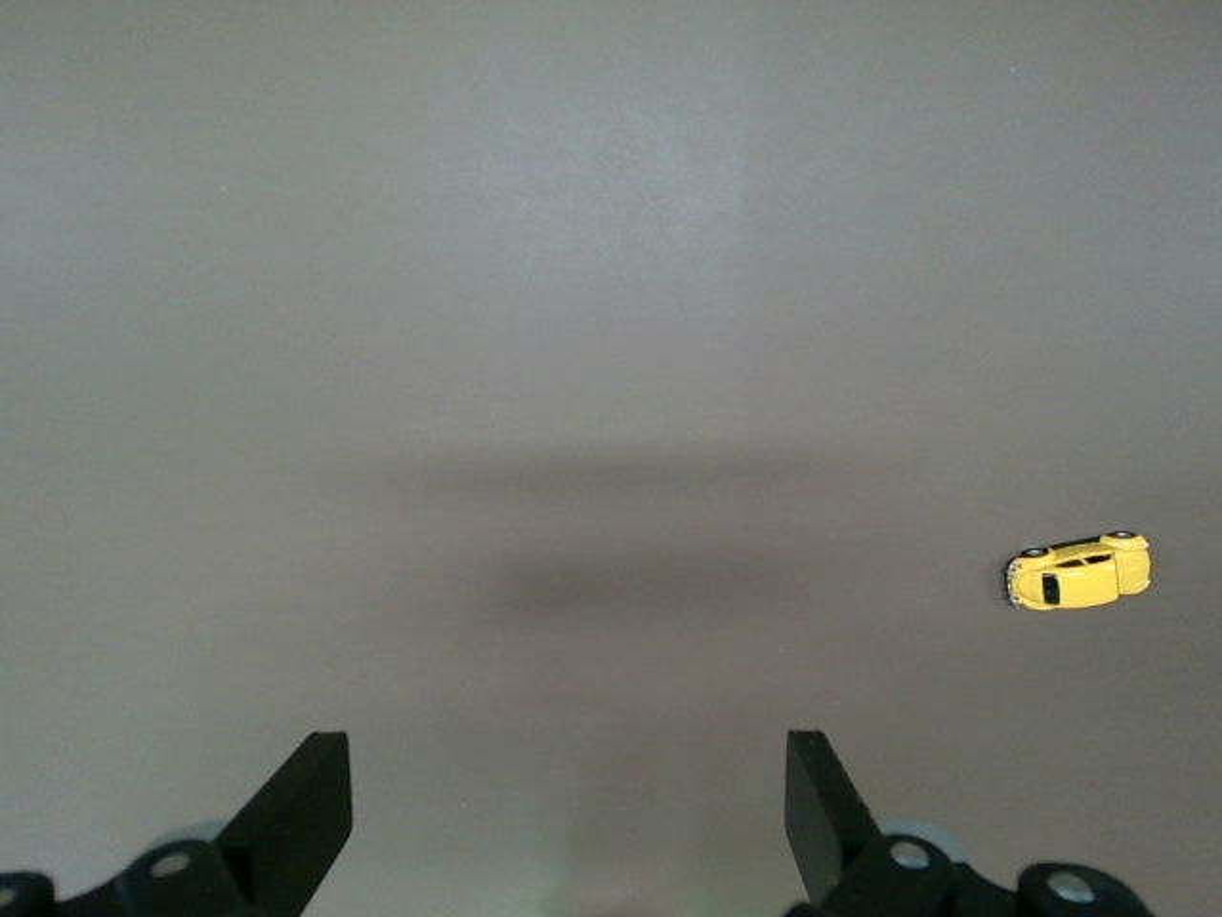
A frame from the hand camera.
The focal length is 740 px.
How wide must the gripper open to fit around the yellow beetle car?
Answer:
2.0 inches
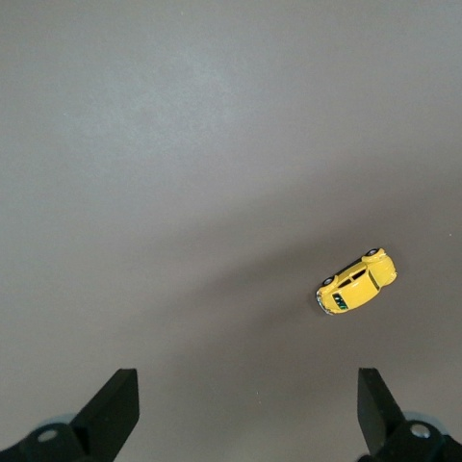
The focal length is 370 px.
How wide must the gripper open to fit around the car?
Answer:
2.0 inches
